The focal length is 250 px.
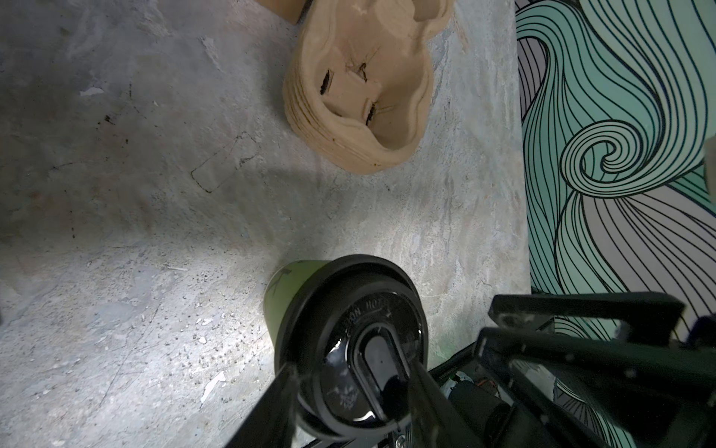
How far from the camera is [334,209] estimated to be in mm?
250

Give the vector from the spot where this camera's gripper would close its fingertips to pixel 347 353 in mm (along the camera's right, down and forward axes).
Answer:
(-3, 3, 19)

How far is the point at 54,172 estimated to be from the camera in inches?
6.01

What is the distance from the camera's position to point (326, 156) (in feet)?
0.643

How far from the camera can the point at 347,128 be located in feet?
0.552

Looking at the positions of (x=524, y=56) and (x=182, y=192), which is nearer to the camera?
(x=182, y=192)

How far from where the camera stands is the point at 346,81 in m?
0.214

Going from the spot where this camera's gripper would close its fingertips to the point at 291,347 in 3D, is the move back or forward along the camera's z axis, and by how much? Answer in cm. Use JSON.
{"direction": "forward", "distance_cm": 1.8}

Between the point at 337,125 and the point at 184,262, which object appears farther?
the point at 184,262

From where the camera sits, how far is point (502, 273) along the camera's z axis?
1.346ft

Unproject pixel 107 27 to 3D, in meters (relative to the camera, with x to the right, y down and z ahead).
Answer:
(-0.161, -0.124, 0.164)

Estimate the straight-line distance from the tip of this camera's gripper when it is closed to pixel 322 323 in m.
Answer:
0.024

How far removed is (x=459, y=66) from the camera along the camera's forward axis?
35.5 centimetres

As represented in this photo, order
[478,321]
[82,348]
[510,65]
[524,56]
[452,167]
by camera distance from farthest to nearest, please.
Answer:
[524,56] → [510,65] → [478,321] → [452,167] → [82,348]

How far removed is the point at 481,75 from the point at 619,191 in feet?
0.913

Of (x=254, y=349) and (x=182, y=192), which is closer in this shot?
(x=182, y=192)

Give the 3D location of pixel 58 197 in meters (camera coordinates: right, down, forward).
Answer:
(-0.180, -0.018, 0.153)

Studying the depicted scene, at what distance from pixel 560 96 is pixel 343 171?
44.1 cm

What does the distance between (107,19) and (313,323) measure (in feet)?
0.744

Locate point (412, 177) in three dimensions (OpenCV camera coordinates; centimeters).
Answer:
(7.2, -5.8, 30.6)

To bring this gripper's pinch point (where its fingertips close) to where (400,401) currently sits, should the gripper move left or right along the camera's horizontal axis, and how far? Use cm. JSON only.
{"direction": "right", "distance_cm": 2.3}

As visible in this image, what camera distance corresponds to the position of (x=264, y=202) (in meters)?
0.216

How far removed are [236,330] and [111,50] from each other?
203 millimetres

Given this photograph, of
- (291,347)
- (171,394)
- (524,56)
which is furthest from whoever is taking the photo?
(524,56)

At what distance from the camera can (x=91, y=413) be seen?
16.2cm

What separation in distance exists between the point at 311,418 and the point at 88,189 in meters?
0.189

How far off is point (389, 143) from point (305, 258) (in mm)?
121
